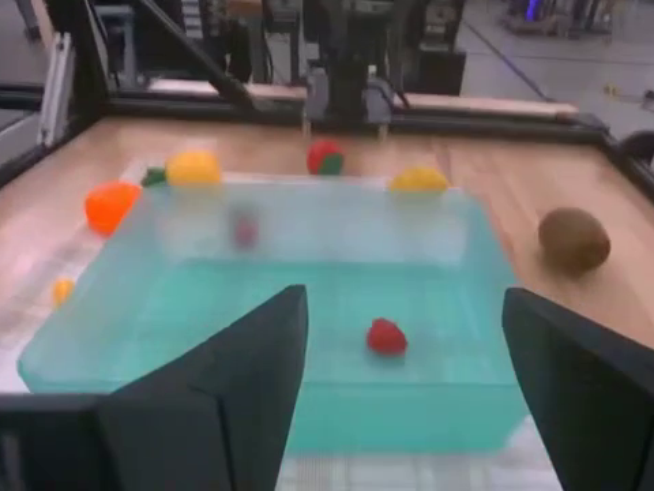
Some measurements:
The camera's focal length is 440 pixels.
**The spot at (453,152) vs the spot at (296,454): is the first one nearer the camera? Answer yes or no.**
No

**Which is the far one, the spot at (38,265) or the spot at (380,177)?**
spot at (380,177)

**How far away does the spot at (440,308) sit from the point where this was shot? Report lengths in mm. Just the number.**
336

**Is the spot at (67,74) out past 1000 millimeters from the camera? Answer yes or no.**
No

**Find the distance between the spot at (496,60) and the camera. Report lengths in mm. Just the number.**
4244

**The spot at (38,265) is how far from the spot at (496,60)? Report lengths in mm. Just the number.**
4703

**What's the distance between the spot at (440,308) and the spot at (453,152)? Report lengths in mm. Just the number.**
313

